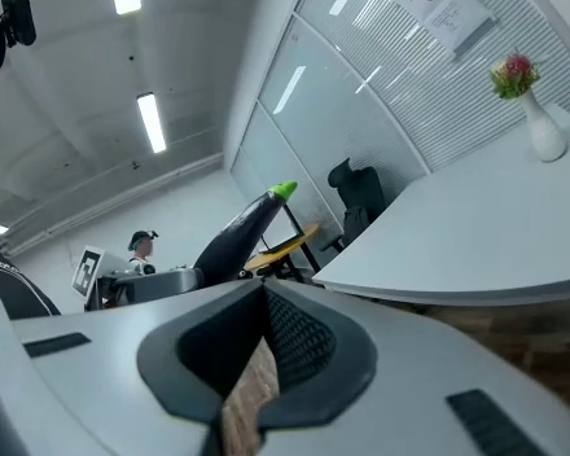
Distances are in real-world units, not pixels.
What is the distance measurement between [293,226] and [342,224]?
0.60 meters

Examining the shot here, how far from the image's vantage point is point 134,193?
3.01 metres

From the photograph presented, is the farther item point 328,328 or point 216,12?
point 216,12

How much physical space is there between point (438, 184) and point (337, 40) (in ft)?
4.02

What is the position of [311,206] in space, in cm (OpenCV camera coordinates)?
(33.6, -26.4, 245.8)

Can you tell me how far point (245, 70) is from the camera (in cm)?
190.9

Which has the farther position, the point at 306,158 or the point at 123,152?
the point at 123,152

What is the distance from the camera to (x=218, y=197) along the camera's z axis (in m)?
4.08

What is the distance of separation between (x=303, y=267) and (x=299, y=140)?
7.083ft

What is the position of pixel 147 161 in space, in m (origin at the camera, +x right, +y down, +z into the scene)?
(-2.964, -1.324, 3.437)

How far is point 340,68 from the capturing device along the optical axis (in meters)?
1.16

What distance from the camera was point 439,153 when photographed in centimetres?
102.1

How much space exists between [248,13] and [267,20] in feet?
1.29

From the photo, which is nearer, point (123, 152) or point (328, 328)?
point (328, 328)

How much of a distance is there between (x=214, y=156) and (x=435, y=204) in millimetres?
3949

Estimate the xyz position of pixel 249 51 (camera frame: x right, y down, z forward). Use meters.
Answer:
(-0.390, -2.025, 1.663)

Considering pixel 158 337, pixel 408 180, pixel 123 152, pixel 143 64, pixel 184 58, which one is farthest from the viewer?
pixel 123 152

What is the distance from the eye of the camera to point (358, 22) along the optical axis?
0.83 meters

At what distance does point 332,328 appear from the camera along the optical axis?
7.4 centimetres

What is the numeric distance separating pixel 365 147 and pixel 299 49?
105.5 cm

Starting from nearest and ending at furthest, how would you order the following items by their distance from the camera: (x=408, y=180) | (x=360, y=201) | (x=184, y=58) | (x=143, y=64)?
(x=408, y=180) < (x=360, y=201) < (x=143, y=64) < (x=184, y=58)

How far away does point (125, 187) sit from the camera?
3682 mm

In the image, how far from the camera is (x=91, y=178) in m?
2.91
